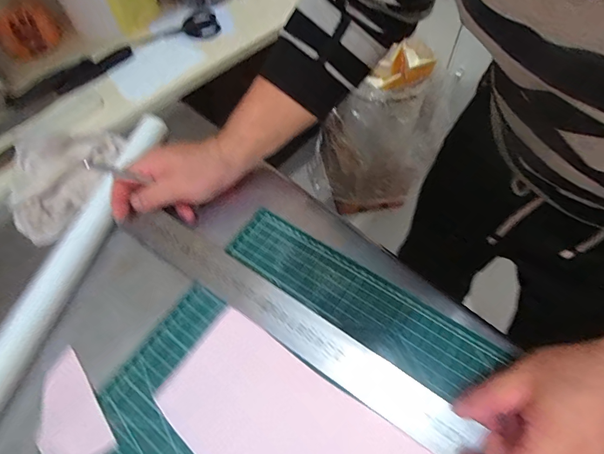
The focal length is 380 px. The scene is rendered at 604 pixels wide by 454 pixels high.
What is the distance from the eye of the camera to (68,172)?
427 millimetres

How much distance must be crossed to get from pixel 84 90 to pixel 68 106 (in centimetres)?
3.3

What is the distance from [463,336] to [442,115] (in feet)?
2.713

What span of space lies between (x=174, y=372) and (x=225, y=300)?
0.248ft

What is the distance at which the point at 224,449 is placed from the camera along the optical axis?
1.134ft

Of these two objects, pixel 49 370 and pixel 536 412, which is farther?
pixel 49 370

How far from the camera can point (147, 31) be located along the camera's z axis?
584 millimetres

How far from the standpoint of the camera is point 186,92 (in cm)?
53.4

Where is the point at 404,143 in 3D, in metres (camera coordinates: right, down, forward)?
(0.292, -0.239, 1.076)

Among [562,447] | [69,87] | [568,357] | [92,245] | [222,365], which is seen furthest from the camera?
[69,87]

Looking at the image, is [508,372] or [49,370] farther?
[49,370]

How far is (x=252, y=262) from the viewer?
388 mm

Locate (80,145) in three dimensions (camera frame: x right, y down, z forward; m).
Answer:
(-0.263, -0.098, 0.441)

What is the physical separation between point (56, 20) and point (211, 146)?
428 millimetres

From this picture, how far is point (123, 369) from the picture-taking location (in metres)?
0.342

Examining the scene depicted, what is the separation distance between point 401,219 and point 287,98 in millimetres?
1175

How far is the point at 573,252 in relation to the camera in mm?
435

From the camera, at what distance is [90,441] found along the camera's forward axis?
0.313m

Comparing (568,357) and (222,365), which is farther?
(222,365)

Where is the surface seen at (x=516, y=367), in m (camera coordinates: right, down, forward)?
(0.159, 0.104, 0.288)

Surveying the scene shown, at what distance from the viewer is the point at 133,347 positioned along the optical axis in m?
0.354

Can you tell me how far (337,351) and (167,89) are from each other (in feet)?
1.378

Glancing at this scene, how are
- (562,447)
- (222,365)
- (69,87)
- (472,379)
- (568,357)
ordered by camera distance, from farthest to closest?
(69,87) > (222,365) > (472,379) > (568,357) > (562,447)
